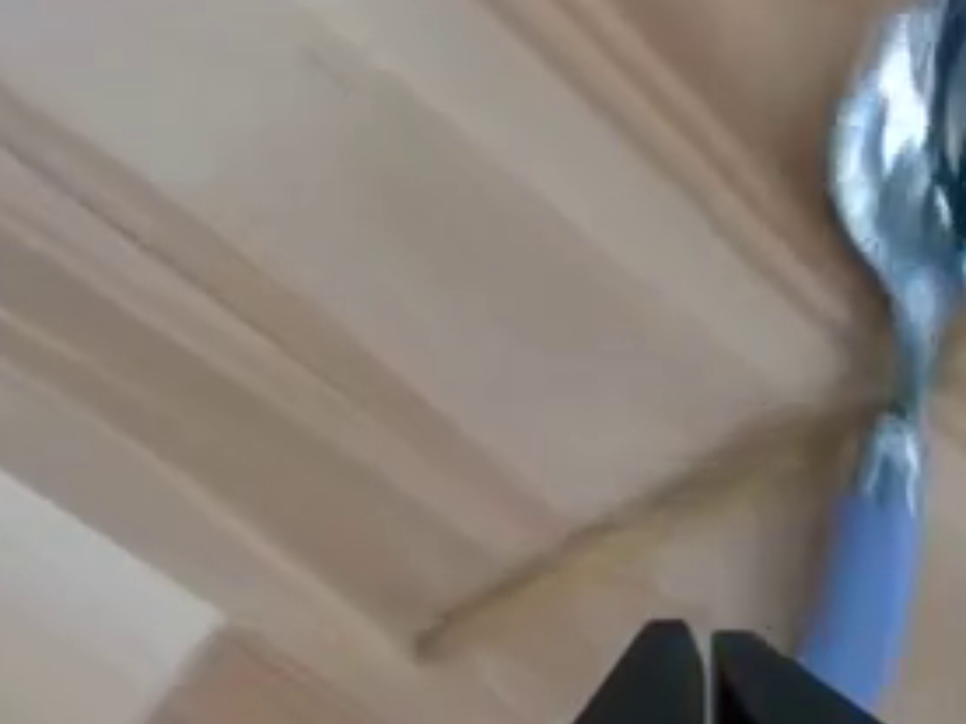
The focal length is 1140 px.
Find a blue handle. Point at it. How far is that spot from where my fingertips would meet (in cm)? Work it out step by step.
Where the fingertips would meet: pixel (728, 669), depth ~ 10.9 cm
Blue handle: pixel (859, 620), depth ~ 19.7 cm
Ahead = object depth - fingertip depth = 19.7 - 10.9 = 8.8 cm
Right of the fingertips ~ 3.1 cm
Down from the fingertips ~ 0.7 cm
Total distance = sqrt(ahead**2 + right**2 + down**2) = sqrt(8.8**2 + 3.1**2 + 0.7**2) = 9.4 cm
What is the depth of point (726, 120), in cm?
17.0
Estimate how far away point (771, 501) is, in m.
0.190
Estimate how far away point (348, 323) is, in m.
0.178
